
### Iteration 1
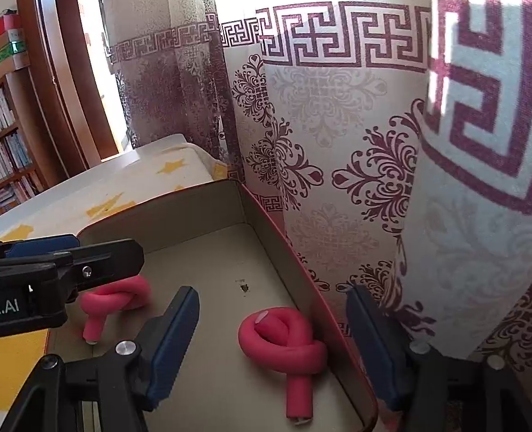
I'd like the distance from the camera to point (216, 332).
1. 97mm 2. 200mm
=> 2
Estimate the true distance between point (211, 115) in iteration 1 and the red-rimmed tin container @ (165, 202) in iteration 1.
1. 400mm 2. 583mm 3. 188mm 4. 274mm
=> 1

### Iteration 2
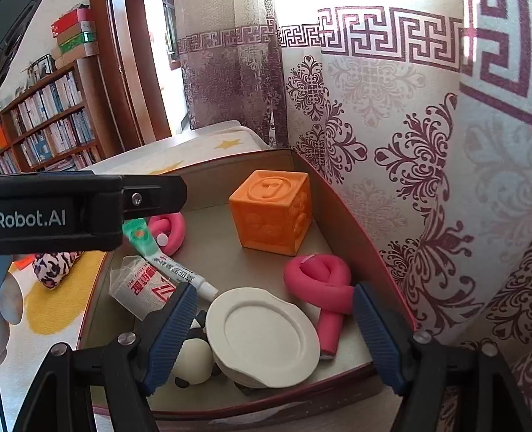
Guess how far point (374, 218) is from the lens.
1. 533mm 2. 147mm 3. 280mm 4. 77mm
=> 3
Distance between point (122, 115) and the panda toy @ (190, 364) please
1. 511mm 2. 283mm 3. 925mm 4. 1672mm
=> 4
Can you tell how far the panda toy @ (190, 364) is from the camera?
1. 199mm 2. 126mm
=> 2
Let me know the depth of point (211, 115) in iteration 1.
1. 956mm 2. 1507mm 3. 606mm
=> 3
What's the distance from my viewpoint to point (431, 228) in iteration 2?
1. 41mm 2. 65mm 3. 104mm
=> 3
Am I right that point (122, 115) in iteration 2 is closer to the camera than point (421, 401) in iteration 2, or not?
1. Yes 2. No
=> 2
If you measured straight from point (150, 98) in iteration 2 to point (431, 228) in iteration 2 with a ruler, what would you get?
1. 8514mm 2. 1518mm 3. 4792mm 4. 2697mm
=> 4
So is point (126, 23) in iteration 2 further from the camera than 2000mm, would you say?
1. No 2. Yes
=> 1
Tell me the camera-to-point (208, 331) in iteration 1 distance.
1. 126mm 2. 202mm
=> 2
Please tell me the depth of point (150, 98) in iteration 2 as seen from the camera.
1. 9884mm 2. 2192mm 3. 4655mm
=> 2
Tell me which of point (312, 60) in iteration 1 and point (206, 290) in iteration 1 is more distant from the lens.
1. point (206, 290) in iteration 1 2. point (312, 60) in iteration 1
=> 1
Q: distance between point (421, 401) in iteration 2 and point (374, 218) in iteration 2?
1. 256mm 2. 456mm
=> 1
